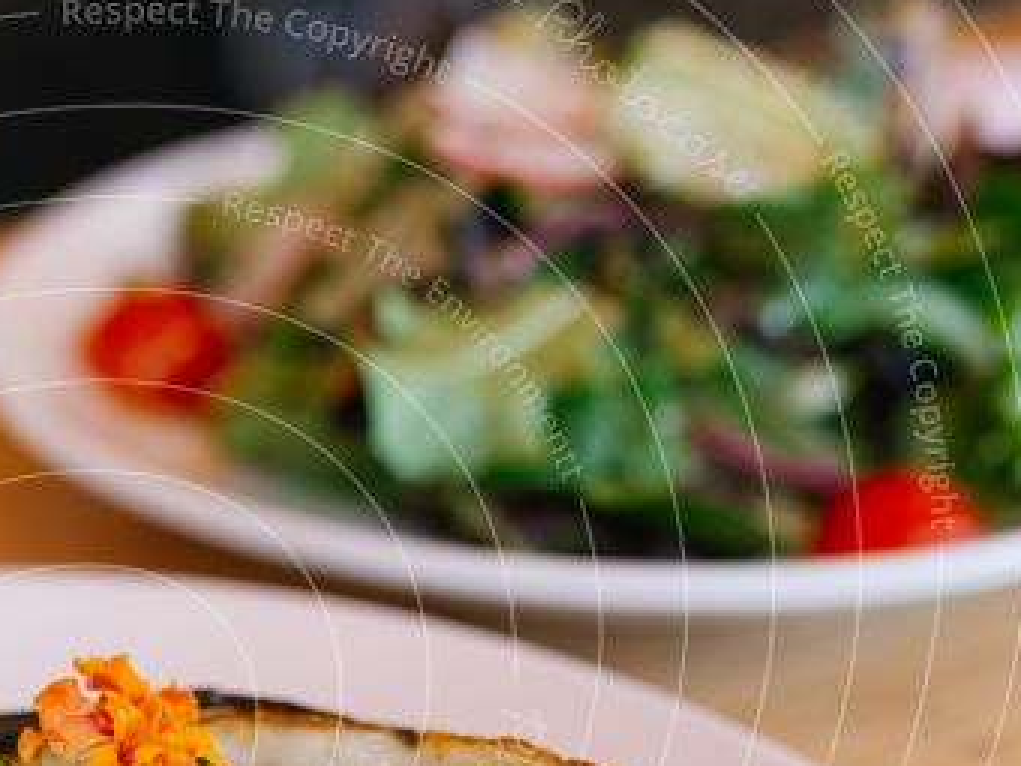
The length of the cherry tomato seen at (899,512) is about 1.1 inches.
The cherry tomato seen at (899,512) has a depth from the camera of 22.8 inches.
